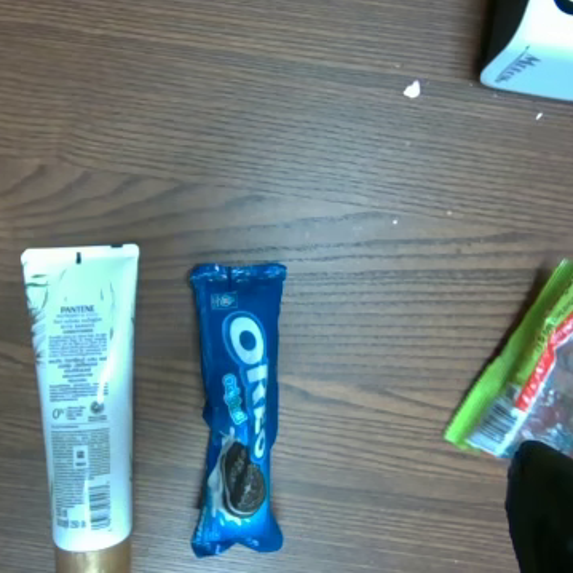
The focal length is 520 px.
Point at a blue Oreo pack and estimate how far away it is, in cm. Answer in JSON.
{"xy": [237, 292], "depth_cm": 32.8}
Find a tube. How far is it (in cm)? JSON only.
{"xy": [82, 278], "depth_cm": 33.8}
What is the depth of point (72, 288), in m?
0.34
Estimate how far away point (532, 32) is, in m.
0.29
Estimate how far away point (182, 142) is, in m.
0.35
